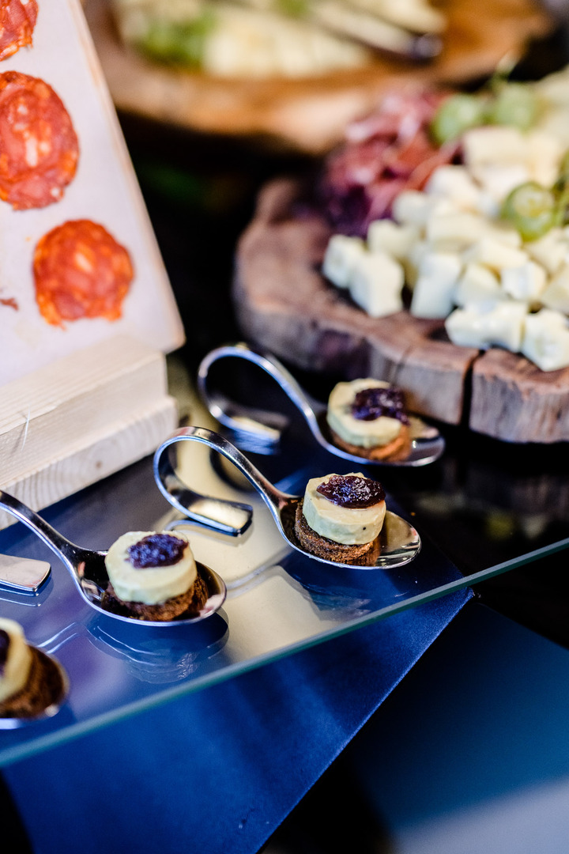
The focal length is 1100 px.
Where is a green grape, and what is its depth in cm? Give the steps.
Pixel: (532, 210)
Edges: (511, 192), (552, 227)
Size in pixels = √((552 − 511)² + (227 − 192)²) = 54 px
Actual size ≈ 2.4 cm
Depth = focal length × actual size ÷ size in pixels = 1100 × 2.4 ÷ 54 = 48.9 cm
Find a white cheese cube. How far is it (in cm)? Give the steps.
Pixel: (487, 324)
Edges: (446, 327), (524, 321)
Size in pixels = √((524 − 446)² + (327 − 321)²) = 78 px
Actual size ≈ 3.3 cm
Depth = focal length × actual size ÷ size in pixels = 1100 × 3.3 ÷ 78 = 46.5 cm
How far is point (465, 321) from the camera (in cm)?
46.8
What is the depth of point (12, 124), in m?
0.413
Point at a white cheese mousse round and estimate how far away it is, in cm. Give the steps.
Pixel: (148, 576)
Edges: (106, 565), (195, 578)
Size in pixels = √((195 − 106)² + (578 − 565)²) = 90 px
Actual size ≈ 3.0 cm
Depth = focal length × actual size ÷ size in pixels = 1100 × 3.0 ÷ 90 = 36.7 cm
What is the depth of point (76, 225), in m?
0.440
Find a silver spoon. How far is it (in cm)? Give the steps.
Pixel: (274, 499)
Edges: (156, 452), (415, 555)
Size in pixels = √((415 − 156)² + (555 − 452)²) = 279 px
Actual size ≈ 10.4 cm
Depth = focal length × actual size ÷ size in pixels = 1100 × 10.4 ÷ 279 = 41.0 cm
